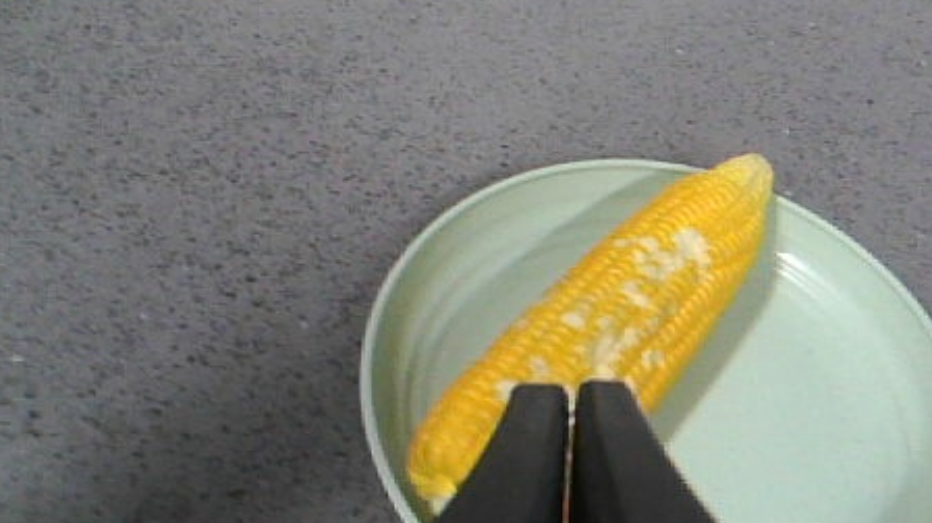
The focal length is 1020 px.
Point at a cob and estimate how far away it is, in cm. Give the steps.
Pixel: (642, 301)
Endpoints: (555, 287), (659, 399)
Size in the image = √((659 - 555)² + (399 - 287)²) = 153 px
Real size ≈ 4.7 cm
Distance = focal length × real size / size in the image = 1020 × 4.7 / 153 = 31.3 cm
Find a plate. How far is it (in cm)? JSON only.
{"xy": [816, 422], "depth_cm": 35.0}
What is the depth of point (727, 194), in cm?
35.7
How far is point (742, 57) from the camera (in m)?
0.51
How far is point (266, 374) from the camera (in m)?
0.34
